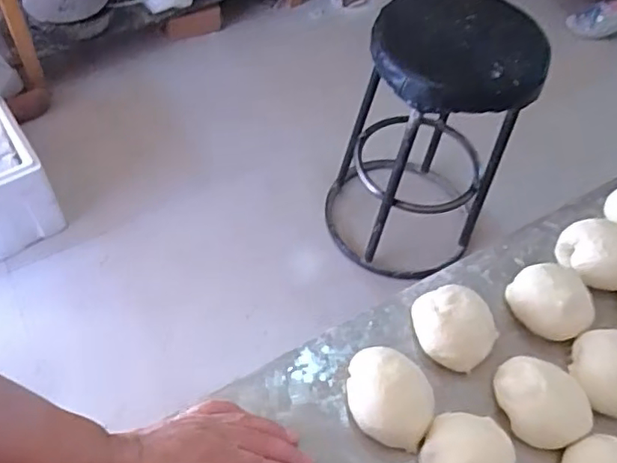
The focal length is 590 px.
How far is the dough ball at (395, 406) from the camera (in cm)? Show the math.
Edge pixels: (389, 347), (389, 448)
Physical span ≈ 8.1 cm
Span in pixels = 448 − 347 = 101 px
Distance = focal length × physical span / span in pixels = 590 × 8.1 / 101 = 47.3 cm
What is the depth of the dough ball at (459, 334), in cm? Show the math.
Edge pixels: (456, 284), (456, 373)
Physical span ≈ 7.6 cm
Span in pixels = 373 − 284 = 89 px
Distance = focal length × physical span / span in pixels = 590 × 7.6 / 89 = 50.4 cm
